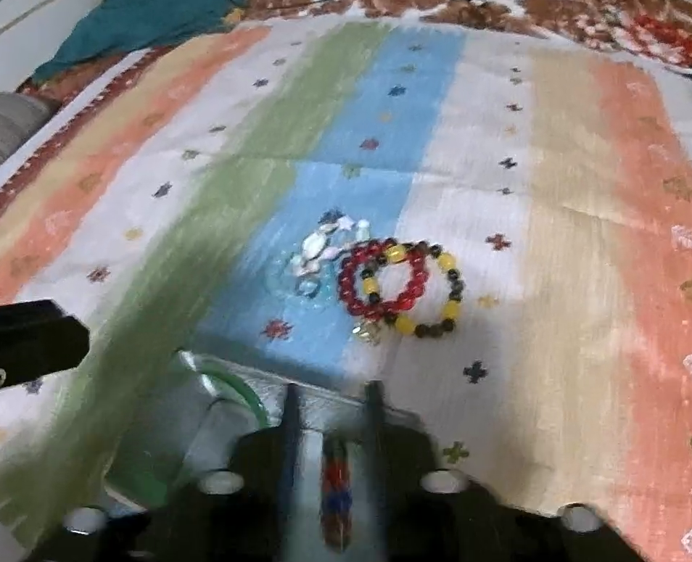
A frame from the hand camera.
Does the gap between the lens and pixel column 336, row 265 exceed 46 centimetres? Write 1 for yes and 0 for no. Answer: 0
